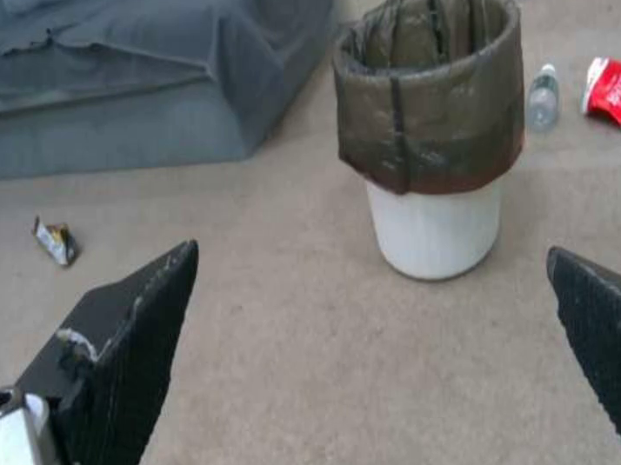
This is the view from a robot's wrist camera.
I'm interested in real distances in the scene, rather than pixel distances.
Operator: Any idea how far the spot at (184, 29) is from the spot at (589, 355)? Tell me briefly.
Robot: About 98.6 centimeters.
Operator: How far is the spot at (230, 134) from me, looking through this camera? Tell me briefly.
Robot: 107.0 centimeters or so.
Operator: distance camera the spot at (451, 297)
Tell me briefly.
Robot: Its depth is about 60.0 centimeters.
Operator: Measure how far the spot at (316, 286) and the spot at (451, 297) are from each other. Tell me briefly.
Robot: That's roughly 21.5 centimeters.
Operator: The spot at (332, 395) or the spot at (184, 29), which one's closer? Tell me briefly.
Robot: Should be the spot at (332, 395).
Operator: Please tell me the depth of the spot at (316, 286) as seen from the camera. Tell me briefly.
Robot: Somewhere near 69.6 centimeters.
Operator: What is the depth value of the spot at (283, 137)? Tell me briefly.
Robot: Around 112.3 centimeters.
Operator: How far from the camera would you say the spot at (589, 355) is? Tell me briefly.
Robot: Close to 9.7 centimeters.
